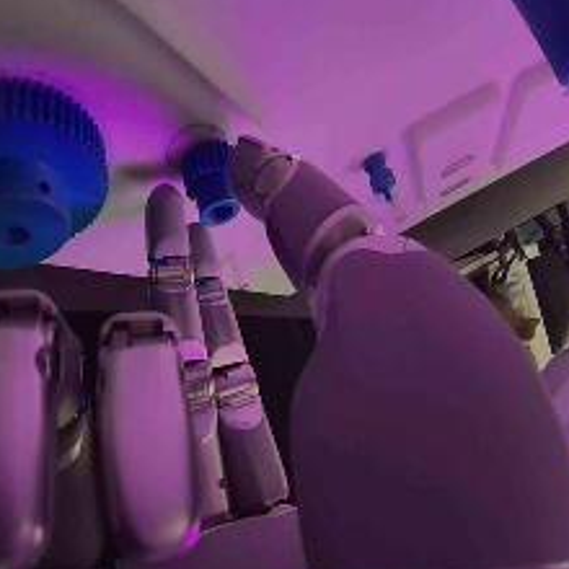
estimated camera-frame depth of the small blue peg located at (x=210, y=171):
121 millimeters.
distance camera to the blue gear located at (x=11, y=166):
73 millimeters.
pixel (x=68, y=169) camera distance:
88 millimeters.
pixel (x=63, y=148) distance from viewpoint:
81 millimeters.
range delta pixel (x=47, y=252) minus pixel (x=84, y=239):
-40 millimeters.
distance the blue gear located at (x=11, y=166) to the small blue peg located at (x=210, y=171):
66 millimeters.
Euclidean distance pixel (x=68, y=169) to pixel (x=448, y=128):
164 millimeters.
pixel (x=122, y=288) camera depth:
208 millimeters.
